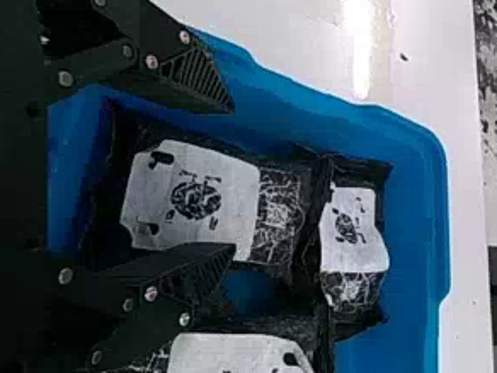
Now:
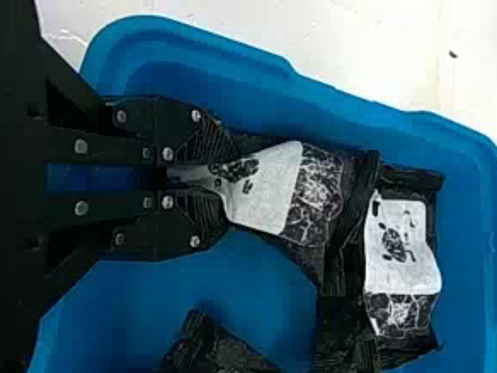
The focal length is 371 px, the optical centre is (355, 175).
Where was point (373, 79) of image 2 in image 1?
[329, 76]
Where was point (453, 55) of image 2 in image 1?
[404, 58]
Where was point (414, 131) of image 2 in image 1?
[365, 124]
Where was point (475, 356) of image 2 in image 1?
[418, 328]
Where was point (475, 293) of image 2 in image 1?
[419, 272]
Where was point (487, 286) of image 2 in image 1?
[429, 265]
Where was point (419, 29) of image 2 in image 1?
[373, 33]
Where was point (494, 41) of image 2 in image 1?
[442, 48]
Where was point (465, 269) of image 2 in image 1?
[410, 251]
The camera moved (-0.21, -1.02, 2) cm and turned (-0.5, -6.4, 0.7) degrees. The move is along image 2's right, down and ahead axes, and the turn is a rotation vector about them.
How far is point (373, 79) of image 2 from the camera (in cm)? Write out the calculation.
Match in image 1: (329, 76)
Lens distortion: small
Without the rotation = (329, 76) rotated by (0.5, 6.4, -0.7) degrees = (369, 73)
Shift in y = 73 - 79 = -6 px, too small to triangulate
Depth ~ 29.7 cm
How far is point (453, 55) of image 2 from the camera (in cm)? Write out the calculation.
Match in image 1: (404, 58)
Lens distortion: small
Without the rotation = (404, 58) rotated by (0.5, 6.4, -0.7) degrees = (446, 51)
Shift in x = 446 - 453 = -7 px, too small to triangulate
Depth ~ 35.6 cm
